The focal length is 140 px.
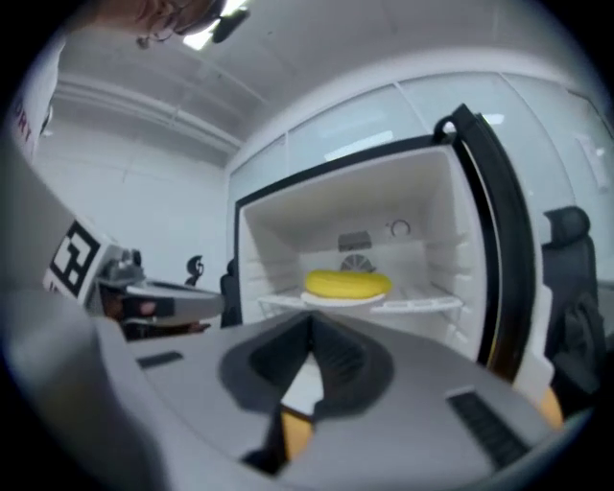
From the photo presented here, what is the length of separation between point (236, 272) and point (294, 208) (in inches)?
6.88

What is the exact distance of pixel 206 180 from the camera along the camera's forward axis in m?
1.63

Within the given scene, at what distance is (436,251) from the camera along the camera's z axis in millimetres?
213

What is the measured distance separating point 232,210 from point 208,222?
33.1cm

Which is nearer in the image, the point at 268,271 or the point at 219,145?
the point at 268,271

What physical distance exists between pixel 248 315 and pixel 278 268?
132 millimetres

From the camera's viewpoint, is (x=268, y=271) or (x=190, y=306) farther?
(x=268, y=271)

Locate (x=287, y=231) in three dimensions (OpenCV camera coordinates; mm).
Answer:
(-61, -31, 394)

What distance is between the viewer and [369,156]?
6.44 inches

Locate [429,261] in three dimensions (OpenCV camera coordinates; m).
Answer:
(0.258, 0.040, 0.257)

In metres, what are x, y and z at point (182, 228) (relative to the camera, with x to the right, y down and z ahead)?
(-1.413, -0.156, 1.304)

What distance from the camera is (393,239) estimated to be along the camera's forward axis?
0.32 metres

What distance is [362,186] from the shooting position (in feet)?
0.69

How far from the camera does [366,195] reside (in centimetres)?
23.7

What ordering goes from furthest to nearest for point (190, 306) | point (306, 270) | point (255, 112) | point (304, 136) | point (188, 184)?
point (255, 112) > point (188, 184) > point (304, 136) > point (306, 270) > point (190, 306)

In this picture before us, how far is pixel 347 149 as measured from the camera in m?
0.89

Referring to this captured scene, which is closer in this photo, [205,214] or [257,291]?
[257,291]

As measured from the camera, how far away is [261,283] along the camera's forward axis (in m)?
0.30

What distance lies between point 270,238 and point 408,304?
0.30 m

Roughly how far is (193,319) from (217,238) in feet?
5.96

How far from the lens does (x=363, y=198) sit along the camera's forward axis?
248 mm

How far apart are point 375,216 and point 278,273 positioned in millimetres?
282

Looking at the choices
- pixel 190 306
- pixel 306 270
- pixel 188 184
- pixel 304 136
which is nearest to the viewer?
pixel 190 306
